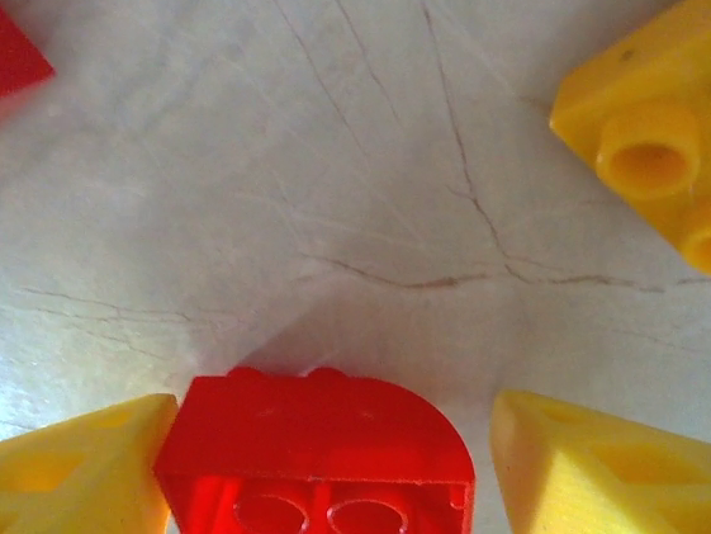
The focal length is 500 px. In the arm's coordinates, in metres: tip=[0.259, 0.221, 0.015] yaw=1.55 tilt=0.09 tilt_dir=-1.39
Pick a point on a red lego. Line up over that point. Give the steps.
Red lego: at (325, 452)
Going straight down, the gripper lands at: (334, 419)
Gap right in the picture ~ 0.000 m
Gap up in the picture ~ 0.009 m (as if seen from straight overhead; perspective puts the point's pixel below the landing spot)
Picture right, in the arm's axes = (cos(yaw), sin(yaw)) = (cos(1.55), sin(1.55)) = (0.021, 1.000)
Picture up, in the arm's axes = (-sin(yaw), cos(yaw)) = (-1.000, 0.021)
Move = gap right * picture right + gap up * picture up = 0.000 * (0.021, 1.000) + 0.009 * (-1.000, 0.021) = (-0.009, 0.000) m
Goal = tip + move = (0.259, 0.221) + (-0.009, 0.000) = (0.250, 0.221) m
Distance to move = sqrt((-0.009)**2 + 0.000**2) = 0.009 m
Lined up to begin with (within 0.02 m)? 0.009 < 0.02, so yes
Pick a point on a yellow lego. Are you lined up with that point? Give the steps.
Yellow lego: at (645, 112)
Going straight down, the gripper lands at: (334, 419)
Gap right in the picture ~ 0.035 m
Gap up in the picture ~ 0.060 m
Picture right, in the arm's axes = (cos(yaw), sin(yaw)) = (cos(1.55), sin(1.55)) = (0.021, 1.000)
Picture up, in the arm's axes = (-sin(yaw), cos(yaw)) = (-1.000, 0.021)
Move = gap right * picture right + gap up * picture up = 0.035 * (0.021, 1.000) + 0.060 * (-1.000, 0.021) = (-0.059, 0.036) m
Goal = tip + move = (0.259, 0.221) + (-0.059, 0.036) = (0.200, 0.257) m
Distance to move = sqrt((-0.059)**2 + 0.036**2) = 0.069 m
Lined up (within 0.02 m)? 0.069 >= 0.02, so no
